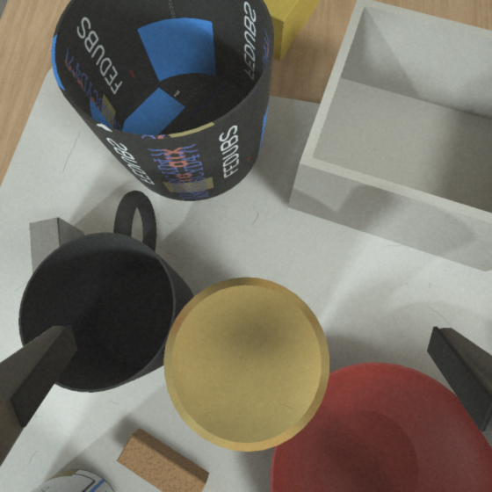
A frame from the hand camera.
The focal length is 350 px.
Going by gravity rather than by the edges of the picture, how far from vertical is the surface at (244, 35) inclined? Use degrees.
2°.
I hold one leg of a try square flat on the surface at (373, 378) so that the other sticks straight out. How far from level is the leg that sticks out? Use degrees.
48°.
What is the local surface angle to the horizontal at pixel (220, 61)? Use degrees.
86°.
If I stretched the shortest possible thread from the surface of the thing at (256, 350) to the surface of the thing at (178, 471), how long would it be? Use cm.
5cm.
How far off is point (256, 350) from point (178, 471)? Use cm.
14cm.
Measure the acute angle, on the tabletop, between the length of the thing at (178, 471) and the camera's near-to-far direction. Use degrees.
56°.
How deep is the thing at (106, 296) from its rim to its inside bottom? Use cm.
8cm.
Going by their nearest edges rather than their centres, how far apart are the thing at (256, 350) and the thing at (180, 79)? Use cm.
8cm.
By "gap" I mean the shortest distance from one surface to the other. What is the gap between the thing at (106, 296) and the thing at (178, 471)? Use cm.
4cm.
